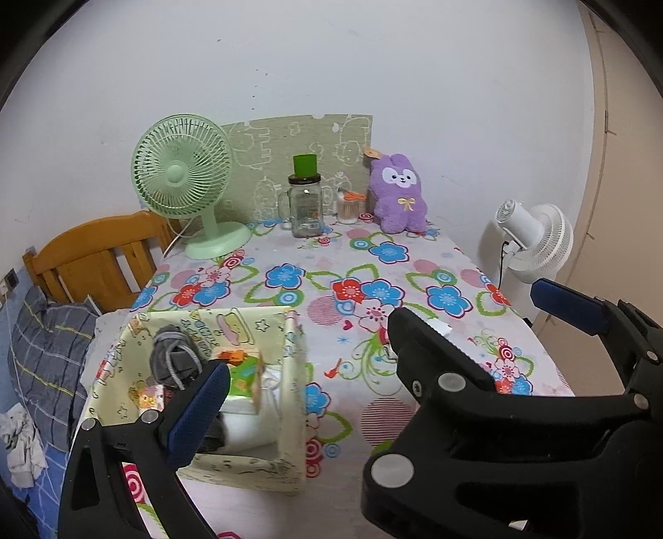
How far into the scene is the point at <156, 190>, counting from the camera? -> 37.3 cm
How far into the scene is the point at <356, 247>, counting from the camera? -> 53.9 cm
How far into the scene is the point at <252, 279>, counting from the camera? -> 45.5 cm
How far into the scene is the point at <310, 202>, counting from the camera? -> 53.5 cm
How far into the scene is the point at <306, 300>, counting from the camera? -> 40.3 cm
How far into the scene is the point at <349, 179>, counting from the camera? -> 65.2 cm
